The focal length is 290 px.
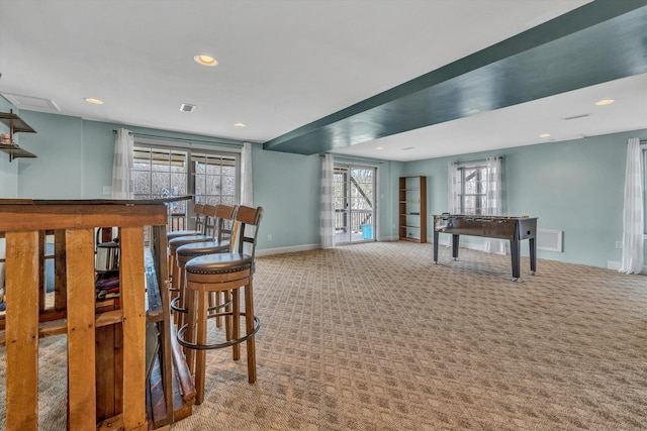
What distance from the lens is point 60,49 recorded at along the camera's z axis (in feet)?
7.57

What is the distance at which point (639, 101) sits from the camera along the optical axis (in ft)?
11.0

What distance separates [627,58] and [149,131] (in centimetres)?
579

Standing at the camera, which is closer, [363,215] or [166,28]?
[166,28]

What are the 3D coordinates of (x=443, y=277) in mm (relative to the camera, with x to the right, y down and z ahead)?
(1785, 919, 4254)

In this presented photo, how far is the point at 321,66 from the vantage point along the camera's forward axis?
8.45 feet

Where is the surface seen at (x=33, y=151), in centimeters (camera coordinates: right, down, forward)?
(-394, -87, 389)

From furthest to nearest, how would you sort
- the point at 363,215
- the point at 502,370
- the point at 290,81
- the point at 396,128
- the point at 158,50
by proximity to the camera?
the point at 363,215 → the point at 396,128 → the point at 290,81 → the point at 158,50 → the point at 502,370

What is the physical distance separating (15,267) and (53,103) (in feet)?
12.9

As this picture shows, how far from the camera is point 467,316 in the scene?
2.79 metres

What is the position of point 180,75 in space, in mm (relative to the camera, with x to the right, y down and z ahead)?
(-1387, -1363, 2770)

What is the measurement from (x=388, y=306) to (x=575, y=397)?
5.24 feet

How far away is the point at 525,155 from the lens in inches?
238

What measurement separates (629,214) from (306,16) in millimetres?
5838

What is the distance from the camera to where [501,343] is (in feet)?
7.42

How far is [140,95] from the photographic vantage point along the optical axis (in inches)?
130

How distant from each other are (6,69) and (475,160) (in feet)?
25.5

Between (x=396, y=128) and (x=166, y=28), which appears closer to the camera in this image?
(x=166, y=28)

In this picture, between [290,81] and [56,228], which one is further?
[290,81]

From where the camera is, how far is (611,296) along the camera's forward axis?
11.3ft

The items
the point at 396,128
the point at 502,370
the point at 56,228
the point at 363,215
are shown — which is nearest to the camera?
the point at 56,228

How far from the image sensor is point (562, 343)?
7.44ft

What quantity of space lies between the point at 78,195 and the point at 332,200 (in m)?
4.54
